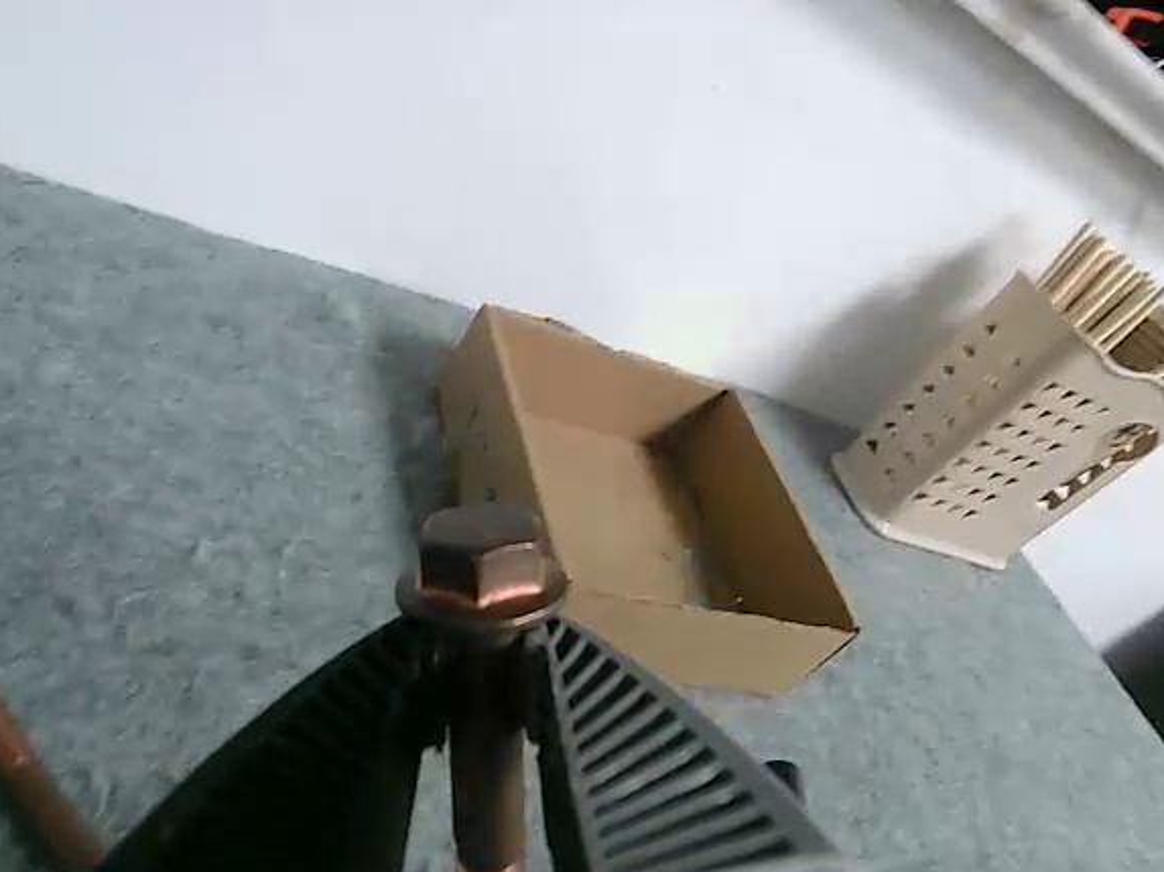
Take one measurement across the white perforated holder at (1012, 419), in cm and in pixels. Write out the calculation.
Real size ≈ 15.5 cm
Edge pixels: (904, 542), (1099, 346)
Apparent size = √((1099 - 904)² + (542 - 346)²) = 276 px
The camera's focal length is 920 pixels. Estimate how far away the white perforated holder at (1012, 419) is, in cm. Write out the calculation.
Depth = focal length × real size / apparent size = 920 × 15.5 / 276 = 51.7 cm
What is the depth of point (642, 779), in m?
0.088
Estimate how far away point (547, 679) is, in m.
0.105
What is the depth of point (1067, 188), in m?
0.535
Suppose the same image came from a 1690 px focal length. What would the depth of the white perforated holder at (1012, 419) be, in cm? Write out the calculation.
Depth = focal length × real size / apparent size = 1690 × 15.5 / 276 = 94.9 cm
